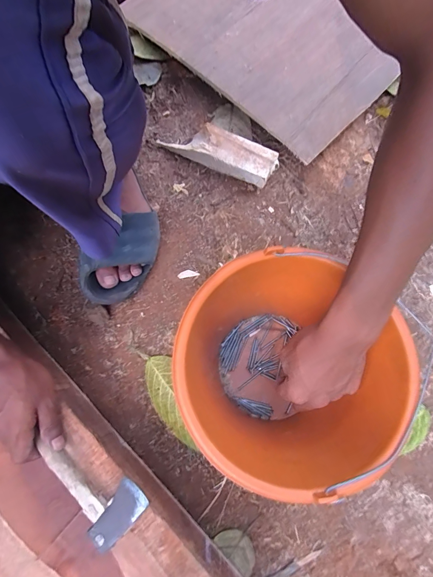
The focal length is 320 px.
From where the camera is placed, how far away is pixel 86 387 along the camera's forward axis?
475mm

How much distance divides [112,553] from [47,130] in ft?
1.60

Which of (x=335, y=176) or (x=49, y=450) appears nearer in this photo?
(x=49, y=450)

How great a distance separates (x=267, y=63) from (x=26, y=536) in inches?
32.38

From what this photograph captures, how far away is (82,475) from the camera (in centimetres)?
37.3

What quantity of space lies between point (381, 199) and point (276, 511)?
42.1 cm

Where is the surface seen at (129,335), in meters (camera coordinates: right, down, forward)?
(-0.137, 0.073, 0.495)

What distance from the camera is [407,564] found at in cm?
41.8

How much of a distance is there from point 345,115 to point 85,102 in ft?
1.74

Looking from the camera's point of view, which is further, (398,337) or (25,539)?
(25,539)

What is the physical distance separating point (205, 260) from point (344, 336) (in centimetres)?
27.7

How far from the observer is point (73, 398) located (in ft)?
1.40

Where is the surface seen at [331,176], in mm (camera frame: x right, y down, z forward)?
(209, -203, 571)

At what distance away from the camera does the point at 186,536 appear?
1.210ft

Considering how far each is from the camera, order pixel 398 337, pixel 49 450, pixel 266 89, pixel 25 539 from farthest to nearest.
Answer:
1. pixel 266 89
2. pixel 25 539
3. pixel 49 450
4. pixel 398 337

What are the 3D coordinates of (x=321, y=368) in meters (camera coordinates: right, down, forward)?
(0.109, 0.083, 0.327)

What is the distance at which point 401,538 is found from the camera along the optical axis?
42.4cm

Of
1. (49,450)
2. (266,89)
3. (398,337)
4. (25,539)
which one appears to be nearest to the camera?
(398,337)

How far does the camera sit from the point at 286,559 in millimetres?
419

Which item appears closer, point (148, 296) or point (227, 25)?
point (148, 296)

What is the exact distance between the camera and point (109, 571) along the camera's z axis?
1.314ft

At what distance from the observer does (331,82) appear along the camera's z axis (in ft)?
1.86

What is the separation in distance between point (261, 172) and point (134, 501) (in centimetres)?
49.5
